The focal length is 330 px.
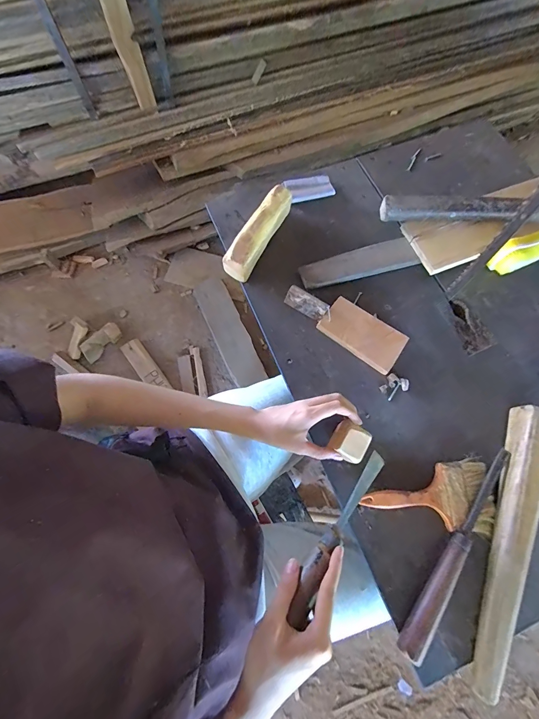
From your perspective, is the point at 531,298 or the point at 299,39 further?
the point at 299,39

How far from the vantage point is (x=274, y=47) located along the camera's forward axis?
1194 millimetres

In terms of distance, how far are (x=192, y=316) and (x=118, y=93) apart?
81.1cm

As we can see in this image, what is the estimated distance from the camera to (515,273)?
59.5cm

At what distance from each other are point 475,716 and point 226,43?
2322 millimetres

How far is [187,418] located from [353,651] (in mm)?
1107

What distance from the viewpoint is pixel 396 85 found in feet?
4.475

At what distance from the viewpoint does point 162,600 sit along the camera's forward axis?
0.283 metres

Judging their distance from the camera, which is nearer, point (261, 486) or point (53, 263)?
point (261, 486)

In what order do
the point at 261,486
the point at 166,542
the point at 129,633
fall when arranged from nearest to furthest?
the point at 129,633 < the point at 166,542 < the point at 261,486

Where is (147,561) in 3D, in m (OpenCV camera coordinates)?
(-0.105, 0.173, 0.285)

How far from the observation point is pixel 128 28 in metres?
1.040

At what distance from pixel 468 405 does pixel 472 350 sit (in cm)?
9.5

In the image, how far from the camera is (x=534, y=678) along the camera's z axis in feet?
3.402

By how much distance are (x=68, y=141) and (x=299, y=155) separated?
85.1cm

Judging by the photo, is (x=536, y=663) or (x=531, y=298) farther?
(x=536, y=663)

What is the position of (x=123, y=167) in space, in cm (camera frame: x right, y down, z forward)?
(-54.4, -71.7, 123.8)

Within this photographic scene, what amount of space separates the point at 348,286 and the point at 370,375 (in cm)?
15.7

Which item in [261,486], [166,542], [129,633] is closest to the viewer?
[129,633]

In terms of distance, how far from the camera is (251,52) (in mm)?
1182

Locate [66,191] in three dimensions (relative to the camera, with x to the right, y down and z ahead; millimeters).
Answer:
(-864, -714, 1410)

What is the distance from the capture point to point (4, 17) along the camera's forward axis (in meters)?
1.023

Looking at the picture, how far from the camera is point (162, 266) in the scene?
4.649ft
